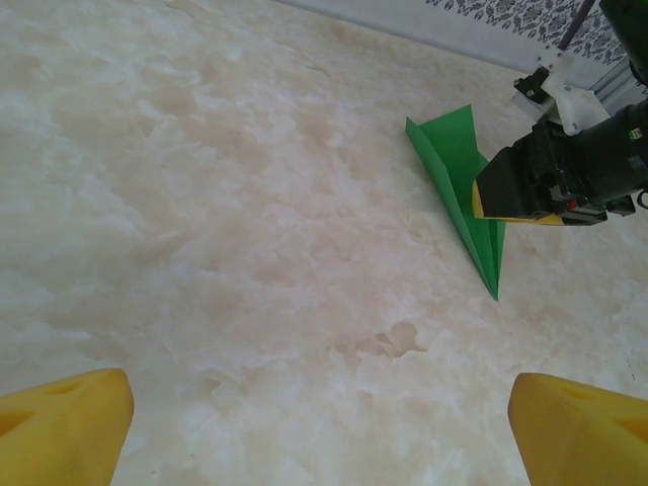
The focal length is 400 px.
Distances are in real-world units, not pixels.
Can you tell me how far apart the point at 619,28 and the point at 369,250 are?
222 mm

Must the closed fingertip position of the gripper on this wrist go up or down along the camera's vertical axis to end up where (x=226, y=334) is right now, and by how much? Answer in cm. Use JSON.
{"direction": "down", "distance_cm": 2.4}

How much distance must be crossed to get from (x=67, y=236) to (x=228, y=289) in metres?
0.11

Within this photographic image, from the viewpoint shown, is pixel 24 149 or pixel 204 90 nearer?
pixel 24 149

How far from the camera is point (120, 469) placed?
208mm

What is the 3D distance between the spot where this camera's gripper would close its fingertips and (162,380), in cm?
17.6

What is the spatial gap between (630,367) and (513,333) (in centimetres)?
14.9

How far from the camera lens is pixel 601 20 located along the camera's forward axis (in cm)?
66.5

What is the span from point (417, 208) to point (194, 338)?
0.813 feet

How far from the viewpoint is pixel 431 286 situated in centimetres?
35.2

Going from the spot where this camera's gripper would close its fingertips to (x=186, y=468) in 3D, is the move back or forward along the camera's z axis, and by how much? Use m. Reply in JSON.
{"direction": "forward", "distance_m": 0.125}

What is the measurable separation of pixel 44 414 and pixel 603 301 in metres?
0.52

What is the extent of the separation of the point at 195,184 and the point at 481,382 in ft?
0.91

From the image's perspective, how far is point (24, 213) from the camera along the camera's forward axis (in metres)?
0.25

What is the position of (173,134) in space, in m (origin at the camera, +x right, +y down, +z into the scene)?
(-0.119, -0.093, 0.329)

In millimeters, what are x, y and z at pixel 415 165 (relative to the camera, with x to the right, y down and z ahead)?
(106, -87, 429)

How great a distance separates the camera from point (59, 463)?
71mm

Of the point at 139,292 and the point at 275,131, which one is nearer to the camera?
the point at 139,292

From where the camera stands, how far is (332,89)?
0.44m

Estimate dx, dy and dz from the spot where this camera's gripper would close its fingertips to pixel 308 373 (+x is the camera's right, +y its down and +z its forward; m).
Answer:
(-0.007, 0.052, 0.178)

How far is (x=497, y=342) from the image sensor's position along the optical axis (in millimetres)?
348

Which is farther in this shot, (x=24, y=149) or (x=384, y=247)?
(x=384, y=247)

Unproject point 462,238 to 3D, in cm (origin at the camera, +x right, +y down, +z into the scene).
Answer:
(14.4, -0.8, 39.5)

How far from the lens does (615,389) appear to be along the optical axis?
37.5cm

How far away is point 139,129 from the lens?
31.8cm

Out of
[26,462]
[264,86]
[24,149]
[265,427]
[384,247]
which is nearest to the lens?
[26,462]

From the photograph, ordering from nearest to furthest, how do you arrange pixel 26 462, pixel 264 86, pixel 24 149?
pixel 26 462 → pixel 24 149 → pixel 264 86
